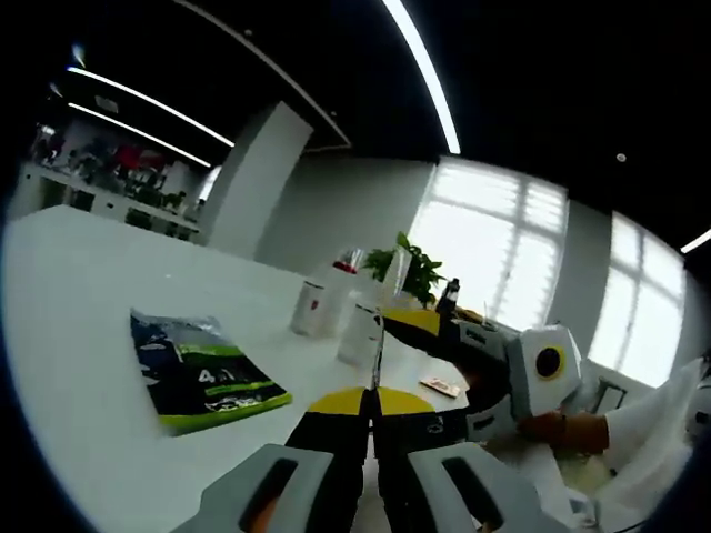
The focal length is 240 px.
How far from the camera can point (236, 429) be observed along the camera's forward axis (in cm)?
11.1

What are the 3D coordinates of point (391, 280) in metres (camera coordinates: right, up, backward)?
(0.039, -0.002, -0.355)

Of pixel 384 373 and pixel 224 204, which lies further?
pixel 224 204

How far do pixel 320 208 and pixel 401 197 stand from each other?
44.17 inches

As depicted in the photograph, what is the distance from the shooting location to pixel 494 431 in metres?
0.132

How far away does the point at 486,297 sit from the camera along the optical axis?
6.809ft

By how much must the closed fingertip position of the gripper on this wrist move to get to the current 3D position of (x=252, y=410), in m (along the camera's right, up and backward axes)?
(-0.079, -0.043, -0.011)

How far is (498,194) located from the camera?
217.0 centimetres

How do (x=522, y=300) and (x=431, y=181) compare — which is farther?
(x=431, y=181)

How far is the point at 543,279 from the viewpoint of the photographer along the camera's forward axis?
1833 millimetres

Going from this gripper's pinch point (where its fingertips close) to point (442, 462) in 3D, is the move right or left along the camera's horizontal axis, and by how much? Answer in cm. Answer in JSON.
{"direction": "right", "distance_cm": 2.4}

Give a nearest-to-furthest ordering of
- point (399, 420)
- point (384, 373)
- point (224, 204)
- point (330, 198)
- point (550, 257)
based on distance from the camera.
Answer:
1. point (399, 420)
2. point (384, 373)
3. point (550, 257)
4. point (224, 204)
5. point (330, 198)

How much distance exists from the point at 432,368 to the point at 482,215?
226.0 cm

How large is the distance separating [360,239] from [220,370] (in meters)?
2.606

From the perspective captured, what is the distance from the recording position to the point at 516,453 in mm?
165

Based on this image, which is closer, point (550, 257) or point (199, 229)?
point (550, 257)

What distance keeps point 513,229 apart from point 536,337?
2427 millimetres

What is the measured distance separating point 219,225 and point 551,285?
136.60 inches

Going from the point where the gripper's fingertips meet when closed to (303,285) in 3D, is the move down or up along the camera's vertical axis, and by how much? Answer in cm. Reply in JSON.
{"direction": "up", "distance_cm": 4.0}

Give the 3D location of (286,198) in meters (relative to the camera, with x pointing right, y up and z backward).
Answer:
(-1.253, 1.273, -3.381)

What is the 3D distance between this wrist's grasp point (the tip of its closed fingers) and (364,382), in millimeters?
165

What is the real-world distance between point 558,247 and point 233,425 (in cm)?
269.8

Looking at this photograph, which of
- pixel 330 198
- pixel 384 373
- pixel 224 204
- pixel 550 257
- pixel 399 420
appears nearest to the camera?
pixel 399 420

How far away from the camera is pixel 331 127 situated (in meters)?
2.574

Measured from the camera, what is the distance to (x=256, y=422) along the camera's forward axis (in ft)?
0.418

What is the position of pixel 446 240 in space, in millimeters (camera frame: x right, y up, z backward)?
(837, 407, -2333)

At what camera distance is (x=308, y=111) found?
7.951 ft
